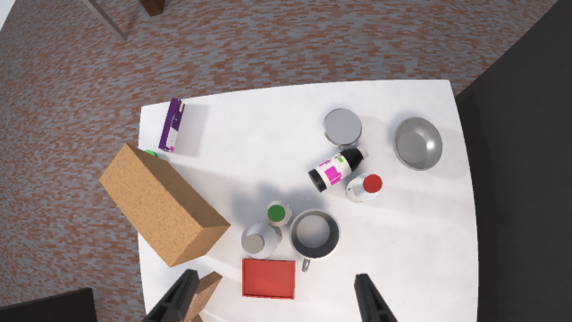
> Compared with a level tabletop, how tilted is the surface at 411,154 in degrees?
0
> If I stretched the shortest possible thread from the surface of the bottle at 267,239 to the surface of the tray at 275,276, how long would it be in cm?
2.0
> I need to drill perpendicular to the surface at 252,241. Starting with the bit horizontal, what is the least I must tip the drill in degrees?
90
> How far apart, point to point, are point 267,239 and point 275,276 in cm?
16.5
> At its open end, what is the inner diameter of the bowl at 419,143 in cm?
11.3
